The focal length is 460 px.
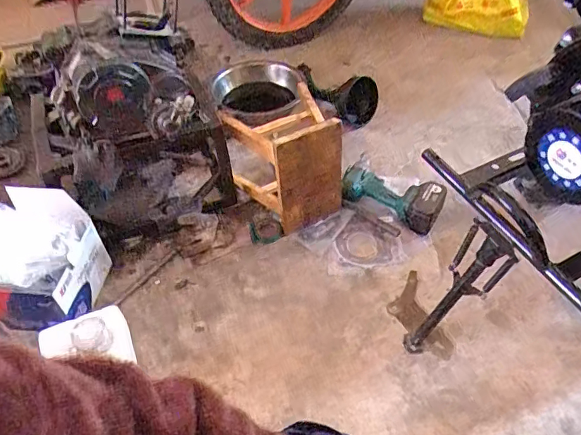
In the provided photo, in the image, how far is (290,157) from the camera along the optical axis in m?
1.001

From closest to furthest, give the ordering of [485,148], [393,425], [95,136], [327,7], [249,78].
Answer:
[393,425]
[95,136]
[485,148]
[249,78]
[327,7]

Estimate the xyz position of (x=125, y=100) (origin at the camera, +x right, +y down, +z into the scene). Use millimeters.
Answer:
(-308, -219, 863)

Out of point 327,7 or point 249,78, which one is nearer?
point 249,78

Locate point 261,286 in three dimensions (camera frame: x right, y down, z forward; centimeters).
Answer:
(-6.4, 15.1, 101.9)

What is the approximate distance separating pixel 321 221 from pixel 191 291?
1.153 feet

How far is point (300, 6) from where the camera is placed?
167.6cm

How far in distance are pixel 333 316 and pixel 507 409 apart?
35.9 cm

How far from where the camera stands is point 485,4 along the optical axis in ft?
5.339

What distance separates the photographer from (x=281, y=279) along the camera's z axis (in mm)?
1028

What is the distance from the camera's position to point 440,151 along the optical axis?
134.0cm

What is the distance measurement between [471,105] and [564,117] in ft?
2.918

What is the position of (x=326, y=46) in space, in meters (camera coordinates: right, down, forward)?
(0.133, -0.639, 1.725)

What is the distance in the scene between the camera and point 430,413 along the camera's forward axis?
0.839m

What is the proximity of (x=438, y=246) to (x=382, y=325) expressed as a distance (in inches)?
9.55

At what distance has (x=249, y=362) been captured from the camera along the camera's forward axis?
0.924 m

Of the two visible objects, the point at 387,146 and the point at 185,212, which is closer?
the point at 185,212

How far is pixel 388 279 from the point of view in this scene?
1.023m

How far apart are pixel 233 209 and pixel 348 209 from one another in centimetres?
28.8

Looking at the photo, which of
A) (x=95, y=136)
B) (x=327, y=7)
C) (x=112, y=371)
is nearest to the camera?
(x=112, y=371)

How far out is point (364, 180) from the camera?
1180 millimetres

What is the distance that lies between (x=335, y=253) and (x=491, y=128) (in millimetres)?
686

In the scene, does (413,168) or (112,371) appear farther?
(413,168)
